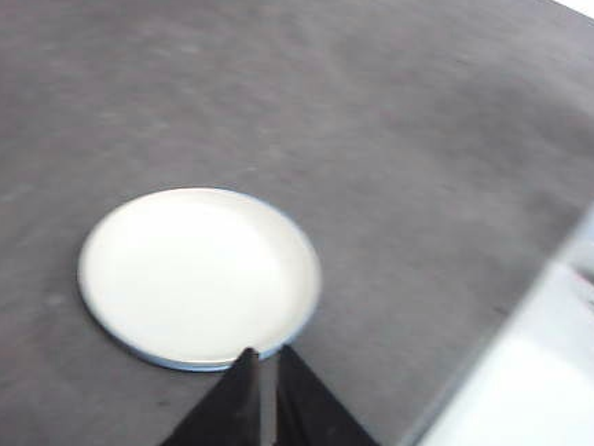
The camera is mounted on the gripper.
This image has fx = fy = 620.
In reality, the white plate at (195,275) is 8.4 inches wide.
